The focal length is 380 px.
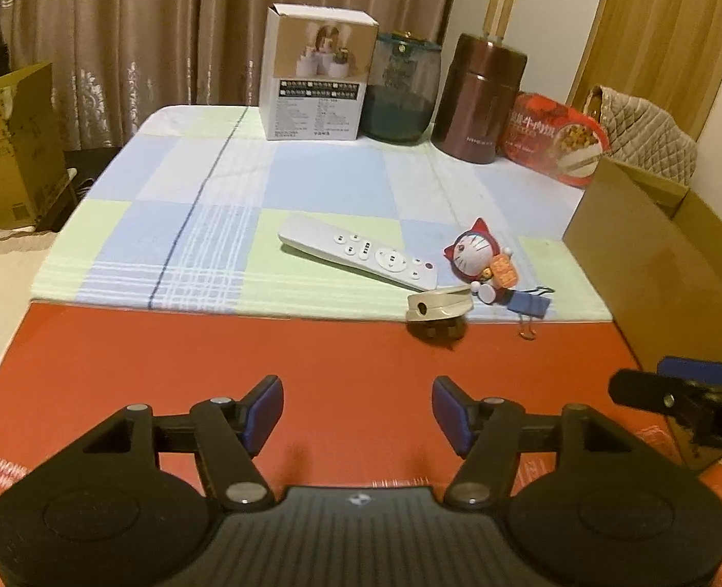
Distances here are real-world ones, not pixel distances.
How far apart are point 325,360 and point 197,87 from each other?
1.341 meters

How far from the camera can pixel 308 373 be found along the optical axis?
26.2 cm

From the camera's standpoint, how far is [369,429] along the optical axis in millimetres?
238

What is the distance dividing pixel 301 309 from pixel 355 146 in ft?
1.044

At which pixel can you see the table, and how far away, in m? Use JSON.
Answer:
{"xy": [113, 365], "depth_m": 0.231}

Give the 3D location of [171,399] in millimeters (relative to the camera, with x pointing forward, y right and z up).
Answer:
(225, -125, -70)

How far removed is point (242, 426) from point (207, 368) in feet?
0.547

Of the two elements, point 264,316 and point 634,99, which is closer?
point 264,316

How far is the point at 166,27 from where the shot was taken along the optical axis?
101.0 cm

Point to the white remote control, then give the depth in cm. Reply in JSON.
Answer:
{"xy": [359, 252], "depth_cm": 33.5}

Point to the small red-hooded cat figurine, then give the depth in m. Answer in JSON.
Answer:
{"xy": [476, 254], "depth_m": 0.333}

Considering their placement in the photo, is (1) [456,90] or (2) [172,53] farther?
(2) [172,53]

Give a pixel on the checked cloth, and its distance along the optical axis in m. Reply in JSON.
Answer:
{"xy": [215, 206], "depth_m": 0.373}

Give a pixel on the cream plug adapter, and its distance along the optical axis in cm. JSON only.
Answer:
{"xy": [438, 308], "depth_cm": 27.7}

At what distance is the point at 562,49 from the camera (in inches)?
23.80

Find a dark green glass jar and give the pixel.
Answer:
[405, 93]

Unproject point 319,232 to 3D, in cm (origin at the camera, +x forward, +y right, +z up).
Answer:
(34.0, -3.7, 5.4)

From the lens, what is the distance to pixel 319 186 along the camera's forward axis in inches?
16.91

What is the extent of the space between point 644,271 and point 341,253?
0.303m

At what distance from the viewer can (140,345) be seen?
248mm

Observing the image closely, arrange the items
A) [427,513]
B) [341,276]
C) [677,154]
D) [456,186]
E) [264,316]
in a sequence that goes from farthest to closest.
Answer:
[677,154]
[456,186]
[341,276]
[264,316]
[427,513]

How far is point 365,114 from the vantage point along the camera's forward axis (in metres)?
0.525

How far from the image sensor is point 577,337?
331 mm
